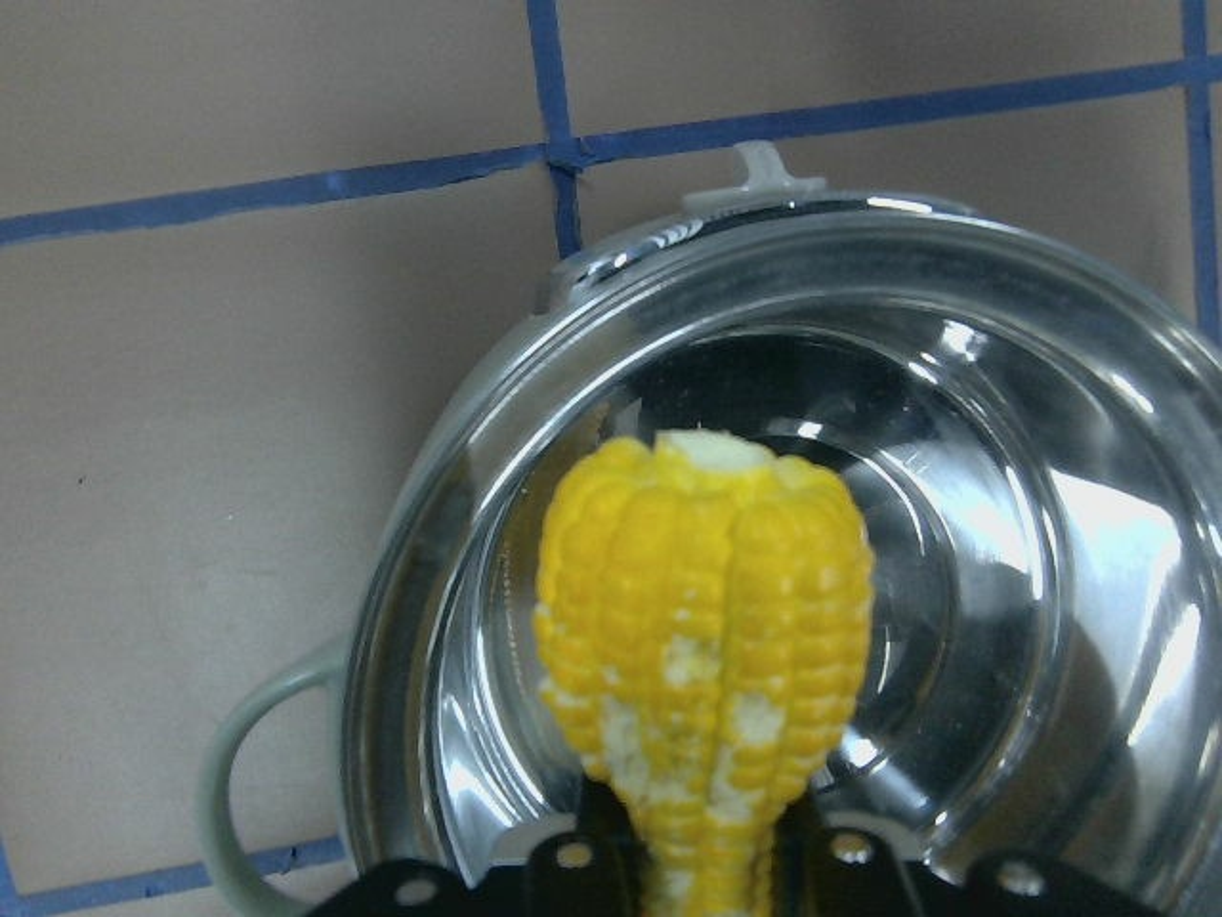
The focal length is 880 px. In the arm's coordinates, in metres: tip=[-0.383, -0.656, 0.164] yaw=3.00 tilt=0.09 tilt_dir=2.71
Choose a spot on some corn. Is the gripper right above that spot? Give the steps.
Corn: pixel (703, 650)
Spot straight below the gripper: (684, 778)
Gap right in the picture ≈ -0.003 m
Gap up in the picture ≈ 0.035 m
Picture right, in the arm's axes = (cos(yaw), sin(yaw)) = (cos(3.00), sin(3.00)) = (-0.990, 0.141)
Picture up, in the arm's axes = (-sin(yaw), cos(yaw)) = (-0.141, -0.990)
Move = gap right * picture right + gap up * picture up = -0.003 * (-0.990, 0.141) + 0.035 * (-0.141, -0.990) = (-0.002, -0.035) m
New position = tip + move = (-0.383, -0.656) + (-0.002, -0.035) = (-0.385, -0.691) m
Length of the move = sqrt((-0.002)^2 + (-0.035)^2) = 0.035 m
Lined up (within 0.02 m)? 0.035 >= 0.02, so no
